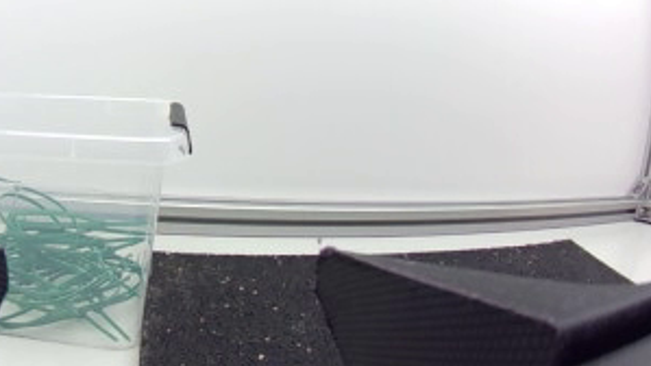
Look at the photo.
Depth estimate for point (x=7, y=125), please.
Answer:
0.405 m.
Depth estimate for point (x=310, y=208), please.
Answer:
0.643 m.
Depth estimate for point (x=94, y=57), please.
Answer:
0.528 m.
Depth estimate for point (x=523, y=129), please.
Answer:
0.766 m.
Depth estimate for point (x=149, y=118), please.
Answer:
0.443 m.
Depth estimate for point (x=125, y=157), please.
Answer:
0.285 m.
